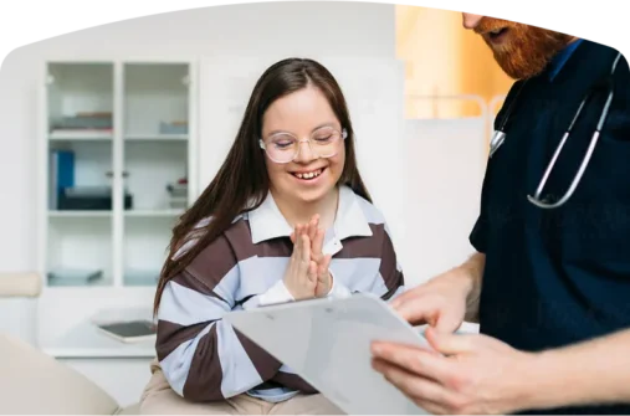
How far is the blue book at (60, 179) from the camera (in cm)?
182.6
